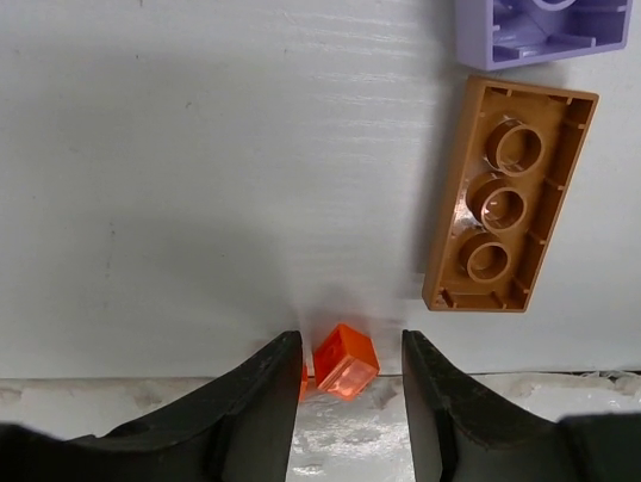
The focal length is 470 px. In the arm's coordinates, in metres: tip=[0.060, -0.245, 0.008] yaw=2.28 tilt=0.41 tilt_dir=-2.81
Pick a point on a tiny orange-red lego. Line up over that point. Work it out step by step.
Tiny orange-red lego: at (346, 360)
Spot straight below the gripper: (347, 339)
Gap right in the image ≈ -0.001 m
Gap up in the image ≈ -0.002 m
Image right, in the arm's axes = (cos(yaw), sin(yaw)) = (cos(2.28), sin(2.28)) = (-0.651, 0.759)
Image up, in the arm's axes = (-sin(yaw), cos(yaw)) = (-0.759, -0.651)
Move = gap right * image right + gap up * image up = -0.001 * (-0.651, 0.759) + (-0.002) * (-0.759, -0.651) = (0.002, 0.001) m
Goal = tip + move = (0.060, -0.245) + (0.002, 0.001) = (0.062, -0.244) m
Distance to move = sqrt(0.002^2 + 0.001^2) = 0.002 m
Lined up before the move (within 0.02 m)? 0.002 < 0.02, so yes
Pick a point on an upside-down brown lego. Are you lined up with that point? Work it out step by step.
Upside-down brown lego: at (505, 198)
Spot straight below the gripper: (347, 339)
Gap right in the image ≈ 0.045 m
Gap up in the image ≈ 0.046 m
Image right, in the arm's axes = (cos(yaw), sin(yaw)) = (cos(2.28), sin(2.28)) = (-0.651, 0.759)
Image up, in the arm's axes = (-sin(yaw), cos(yaw)) = (-0.759, -0.651)
Move = gap right * image right + gap up * image up = 0.045 * (-0.651, 0.759) + 0.046 * (-0.759, -0.651) = (-0.064, 0.004) m
Goal = tip + move = (0.060, -0.245) + (-0.064, 0.004) = (-0.004, -0.241) m
Distance to move = sqrt((-0.064)^2 + 0.004^2) = 0.064 m
Lined up (within 0.02 m)? 0.064 >= 0.02, so no
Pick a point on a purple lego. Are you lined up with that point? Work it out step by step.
Purple lego: at (543, 25)
Spot straight below the gripper: (347, 339)
Gap right in the image ≈ 0.045 m
Gap up in the image ≈ 0.088 m
Image right, in the arm's axes = (cos(yaw), sin(yaw)) = (cos(2.28), sin(2.28)) = (-0.651, 0.759)
Image up, in the arm's axes = (-sin(yaw), cos(yaw)) = (-0.759, -0.651)
Move = gap right * image right + gap up * image up = 0.045 * (-0.651, 0.759) + 0.088 * (-0.759, -0.651) = (-0.096, -0.023) m
Goal = tip + move = (0.060, -0.245) + (-0.096, -0.023) = (-0.036, -0.268) m
Distance to move = sqrt((-0.096)^2 + (-0.023)^2) = 0.099 m
Lined up (within 0.02 m)? 0.099 >= 0.02, so no
